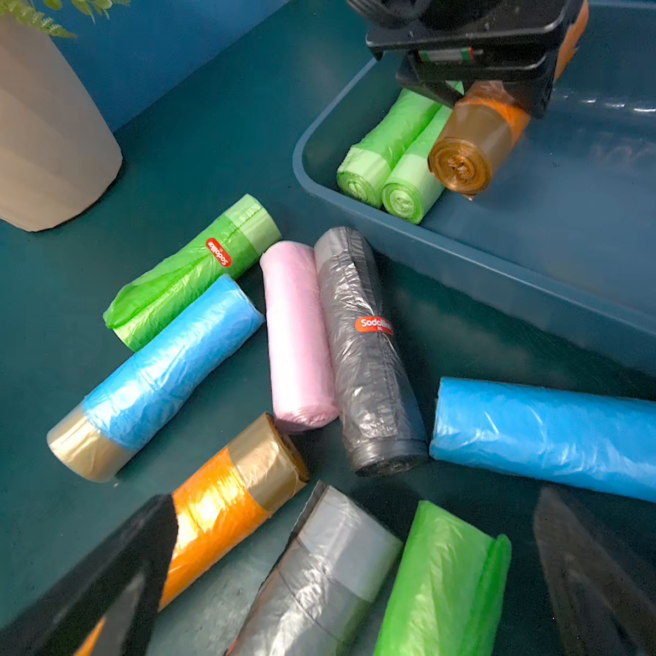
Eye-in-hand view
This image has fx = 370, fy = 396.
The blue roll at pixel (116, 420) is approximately five centimetres in width.
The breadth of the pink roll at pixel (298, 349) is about four centimetres.
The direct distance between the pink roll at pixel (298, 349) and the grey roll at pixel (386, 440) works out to eight centimetres.
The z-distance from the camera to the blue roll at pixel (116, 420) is twenty-four centimetres.
